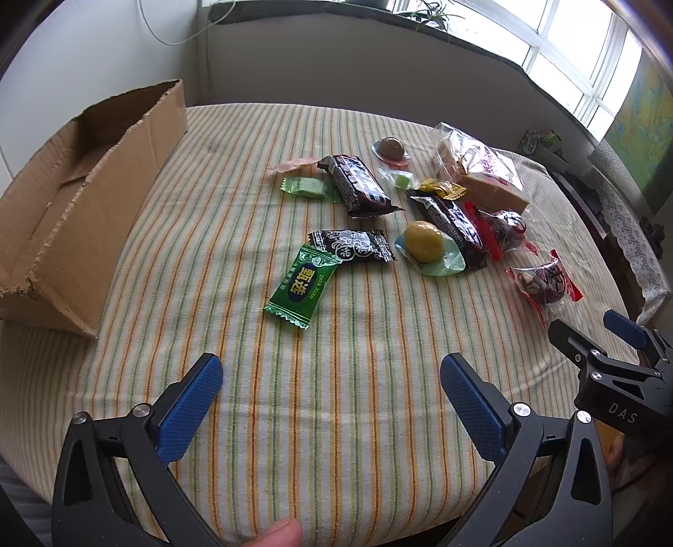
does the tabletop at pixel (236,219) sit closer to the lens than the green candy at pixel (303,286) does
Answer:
No.
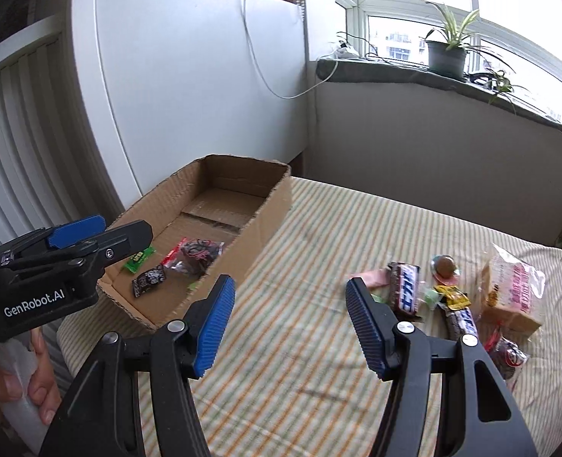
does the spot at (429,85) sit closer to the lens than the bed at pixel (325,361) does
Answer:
No.
